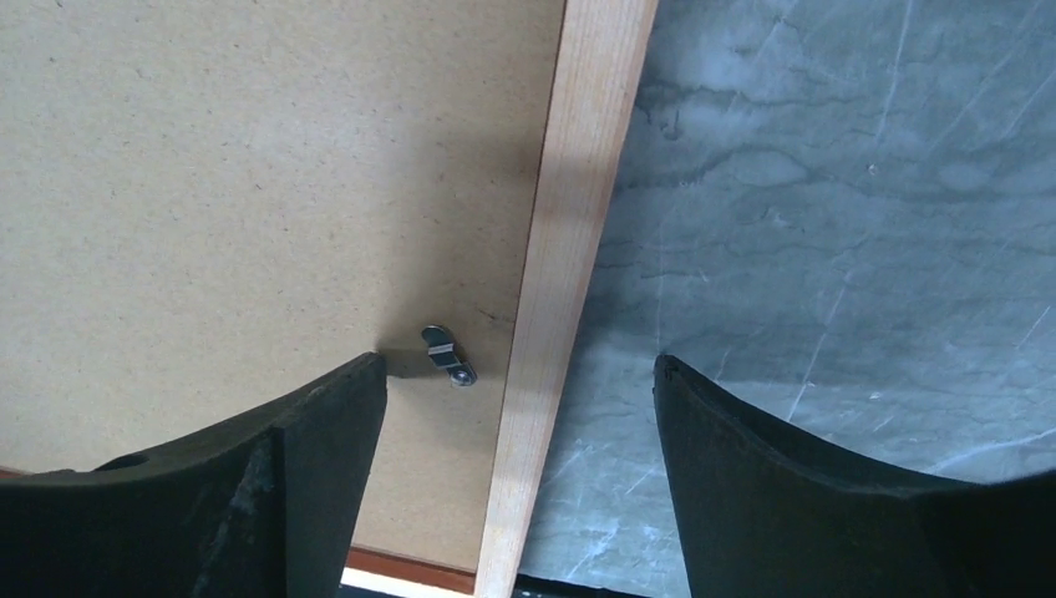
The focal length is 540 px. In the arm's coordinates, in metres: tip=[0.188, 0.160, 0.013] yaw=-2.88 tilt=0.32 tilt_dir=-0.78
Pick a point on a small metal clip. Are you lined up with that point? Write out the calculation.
Small metal clip: at (445, 351)
Spot straight below the gripper: (517, 364)
Offset right in the picture ≈ -0.021 m
Offset up in the picture ≈ -0.002 m
Picture right, in the arm's axes = (cos(yaw), sin(yaw)) = (cos(-2.88), sin(-2.88)) = (-0.966, -0.259)
Picture up, in the arm's axes = (-sin(yaw), cos(yaw)) = (0.259, -0.966)
Move = offset right × picture right + offset up × picture up = -0.021 × (-0.966, -0.259) + (-0.002) × (0.259, -0.966) = (0.020, 0.007) m
Goal = tip + move = (0.188, 0.160) + (0.020, 0.007) = (0.208, 0.167) m
Length of the move = √(0.020² + 0.007²) = 0.021 m
Lined up (within 0.02 m)? 0.021 ≥ 0.02, so no
